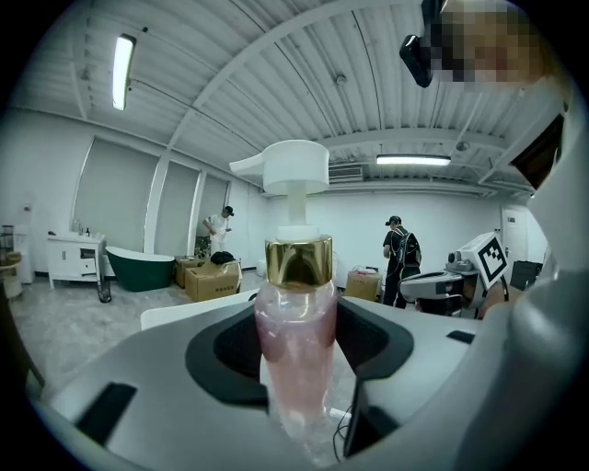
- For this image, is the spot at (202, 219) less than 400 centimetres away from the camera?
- Yes.
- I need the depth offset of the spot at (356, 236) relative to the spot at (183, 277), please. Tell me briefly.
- Roughly 111 centimetres farther from the camera.
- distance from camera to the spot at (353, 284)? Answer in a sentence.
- It's roughly 231 centimetres from the lens.
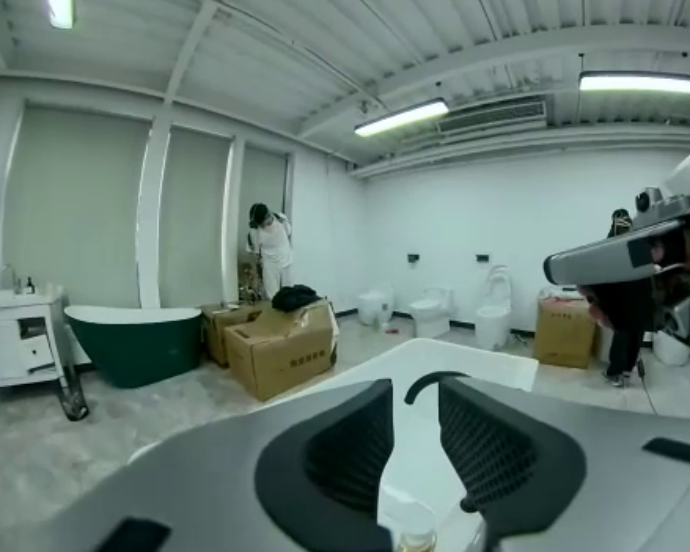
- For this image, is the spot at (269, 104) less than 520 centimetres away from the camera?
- Yes.
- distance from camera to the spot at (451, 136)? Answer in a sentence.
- It's roughly 245 centimetres from the lens.
